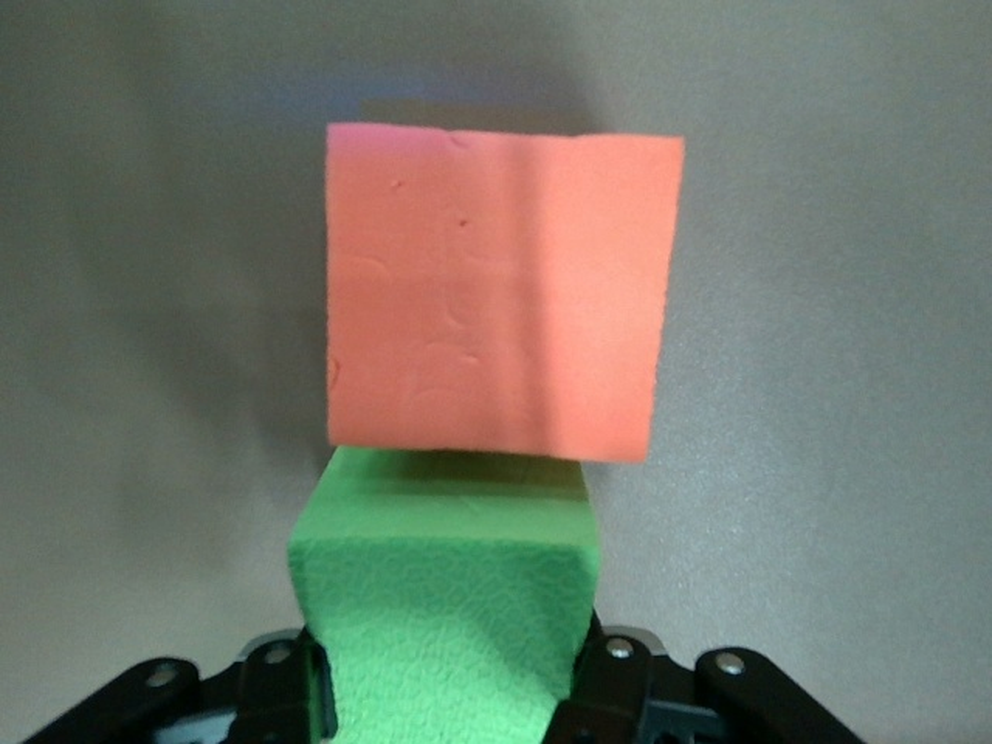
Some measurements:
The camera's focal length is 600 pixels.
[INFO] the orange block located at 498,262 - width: 2.4 in
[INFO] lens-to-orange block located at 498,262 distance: 4.2 in
